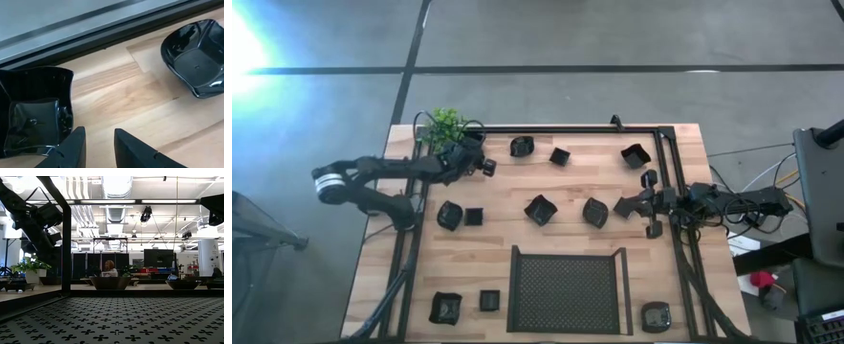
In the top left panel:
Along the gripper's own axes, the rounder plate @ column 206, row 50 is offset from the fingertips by 5 inches right, 2 inches up and 4 inches forward.
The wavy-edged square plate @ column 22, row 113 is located 5 inches from the end effector's fingertips.
